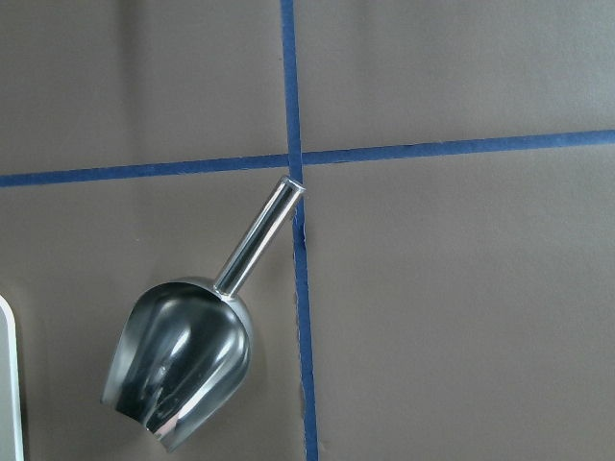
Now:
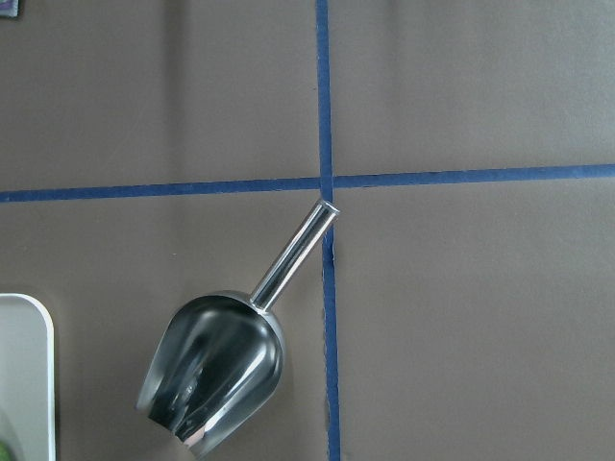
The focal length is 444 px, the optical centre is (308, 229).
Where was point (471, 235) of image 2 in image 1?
[449, 211]
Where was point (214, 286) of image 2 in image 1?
[181, 272]
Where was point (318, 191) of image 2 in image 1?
[287, 169]
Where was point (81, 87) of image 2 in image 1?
[32, 65]
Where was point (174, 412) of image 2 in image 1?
[142, 404]
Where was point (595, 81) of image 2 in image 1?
[579, 41]
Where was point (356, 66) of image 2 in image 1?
[323, 33]
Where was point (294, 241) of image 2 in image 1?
[257, 223]
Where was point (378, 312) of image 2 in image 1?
[353, 295]
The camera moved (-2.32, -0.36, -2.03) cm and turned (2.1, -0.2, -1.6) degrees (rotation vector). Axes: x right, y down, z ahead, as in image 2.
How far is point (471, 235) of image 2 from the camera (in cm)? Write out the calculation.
Match in image 1: (449, 211)
Lens distortion: small
Without the rotation = (449, 211) rotated by (-2.1, 0.2, 1.6) degrees = (451, 231)
Parallax in x = 451 - 471 = -20 px
Pixels from centre = 451 - 308 = 143 px
Depth = (focal length * move right - pixels from centre * move ahead) / parallax = (444 * (-2.32) - 143 * (-2.03)) / (-20) = (-1030.08 - (-290.29)) / (-20) = -739.79 / (-20) = 37.0 cm
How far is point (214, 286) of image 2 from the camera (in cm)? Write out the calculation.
Match in image 1: (181, 272)
Lens distortion: small
Without the rotation = (181, 272) rotated by (-2.1, 0.2, 1.6) degrees = (181, 285)
Parallax in x = 181 - 214 = -33 px
Pixels from centre = 181 - 308 = -127 px
Depth = (focal length * move right - pixels from centre * move ahead) / parallax = (444 * (-2.32) - (-127) * (-2.03)) / (-33) = (-1030.08 - 257.81) / (-33) = -1287.89 / (-33) = 39.0 cm
